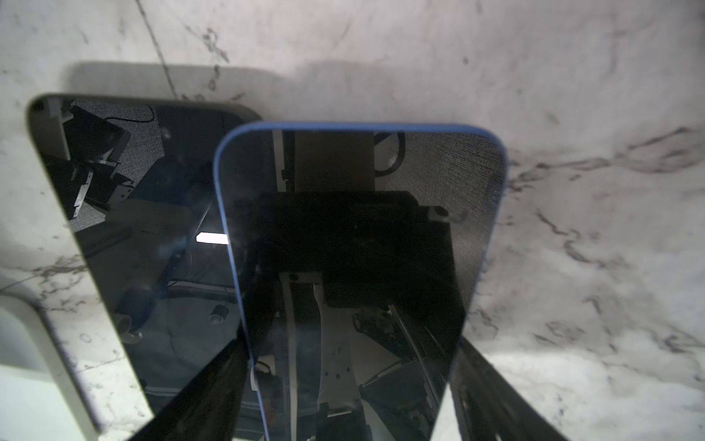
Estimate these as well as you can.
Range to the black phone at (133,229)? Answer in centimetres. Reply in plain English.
The z-distance from the camera to the black phone at (133,229) is 7.9 centimetres.
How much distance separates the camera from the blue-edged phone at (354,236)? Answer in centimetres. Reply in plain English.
The blue-edged phone at (354,236) has a depth from the camera of 7.1 centimetres.
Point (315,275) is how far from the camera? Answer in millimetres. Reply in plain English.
Along the camera's viewing axis, point (315,275) is 76 millimetres out.
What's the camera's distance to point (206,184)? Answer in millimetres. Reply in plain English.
Measured from the camera, point (206,184) is 70 millimetres away.
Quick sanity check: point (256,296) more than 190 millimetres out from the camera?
No
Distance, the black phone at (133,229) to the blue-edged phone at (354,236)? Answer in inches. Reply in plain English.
The black phone at (133,229) and the blue-edged phone at (354,236) are 2.8 inches apart.
